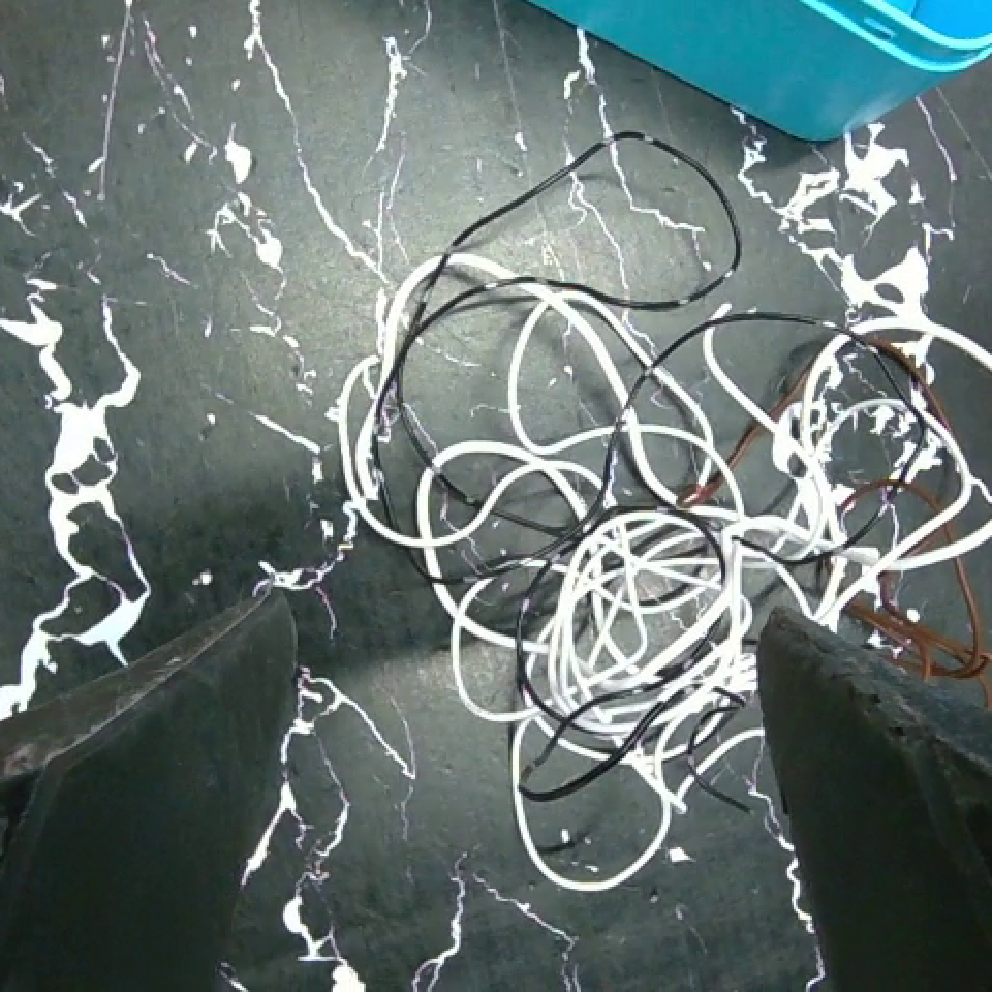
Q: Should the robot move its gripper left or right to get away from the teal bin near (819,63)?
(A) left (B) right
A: A
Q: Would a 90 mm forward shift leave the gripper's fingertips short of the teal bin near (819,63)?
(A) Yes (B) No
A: A
